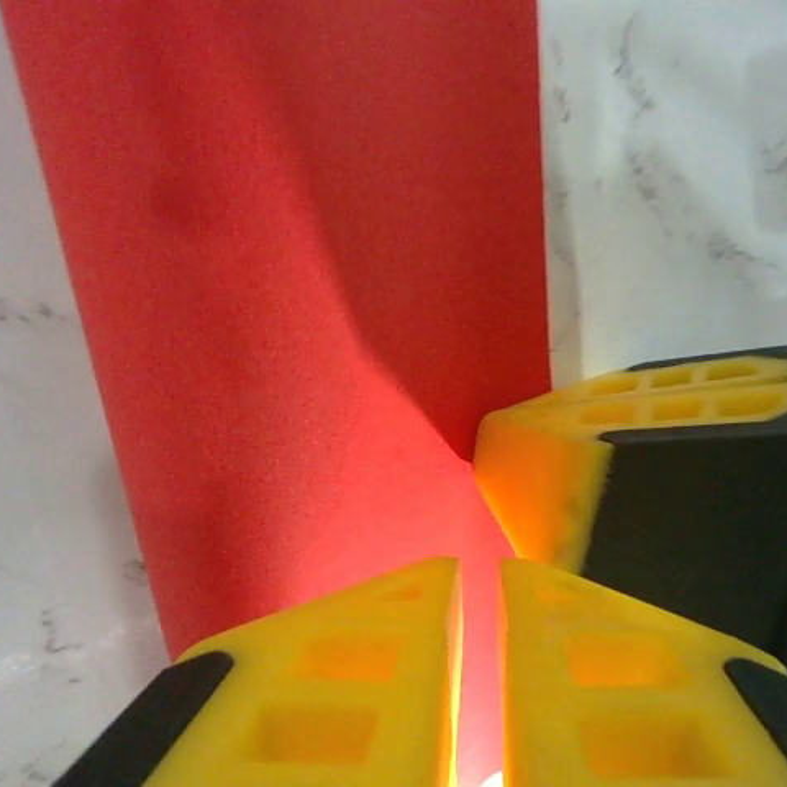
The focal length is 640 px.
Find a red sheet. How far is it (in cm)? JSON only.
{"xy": [295, 184], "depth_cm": 10.4}
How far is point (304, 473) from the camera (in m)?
0.116
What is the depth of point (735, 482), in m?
0.096
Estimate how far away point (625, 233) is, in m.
0.146
